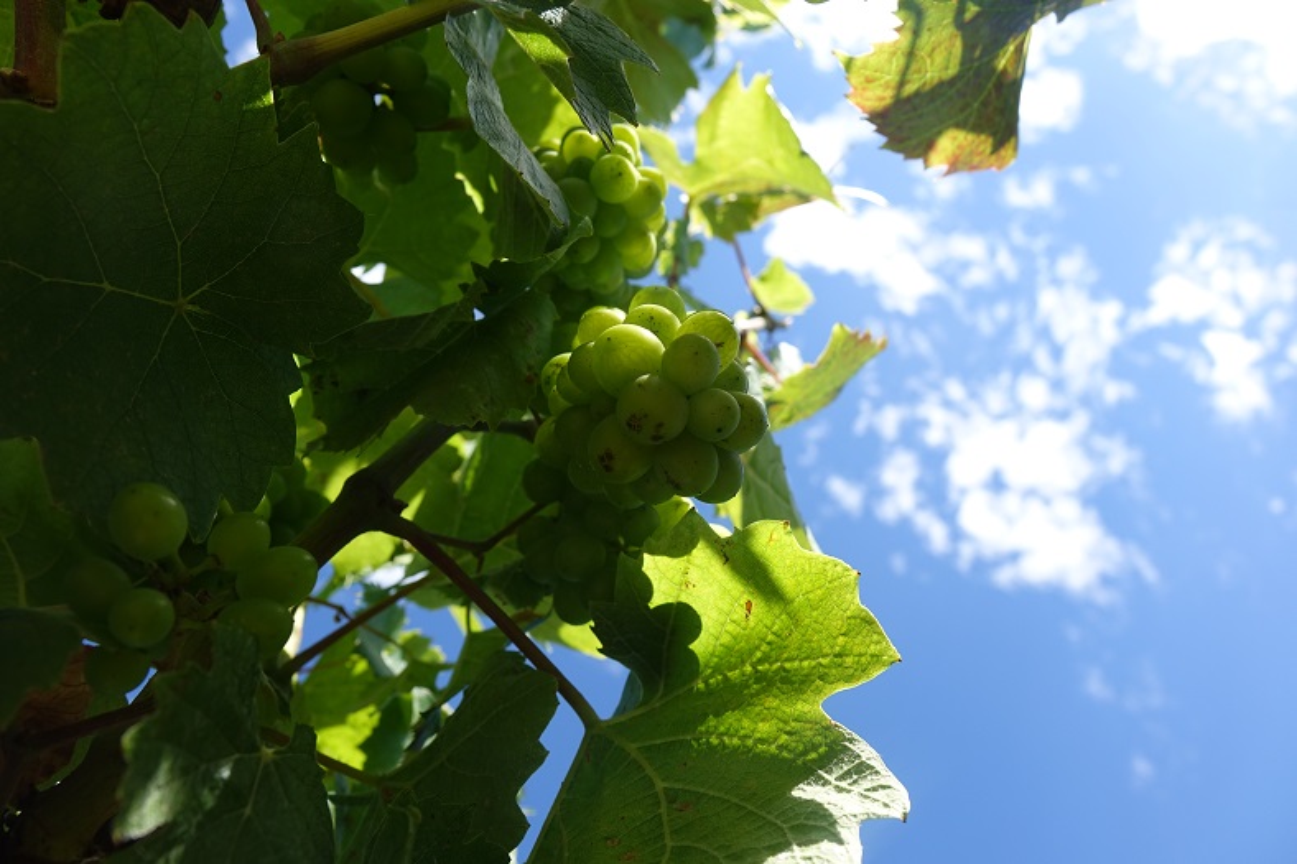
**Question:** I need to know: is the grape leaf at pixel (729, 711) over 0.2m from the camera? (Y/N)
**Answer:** Y.

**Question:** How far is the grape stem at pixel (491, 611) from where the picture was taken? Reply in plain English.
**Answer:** Roughly 0.408m.

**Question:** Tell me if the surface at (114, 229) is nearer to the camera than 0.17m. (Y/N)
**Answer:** N.

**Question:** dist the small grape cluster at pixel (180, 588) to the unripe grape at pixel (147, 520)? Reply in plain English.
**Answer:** Somewhere around 0.020m.

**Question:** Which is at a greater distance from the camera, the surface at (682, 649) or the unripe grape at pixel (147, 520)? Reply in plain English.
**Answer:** That would be the surface at (682, 649).

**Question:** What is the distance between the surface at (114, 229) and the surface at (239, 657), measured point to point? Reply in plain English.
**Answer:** That's roughly 0.089m.

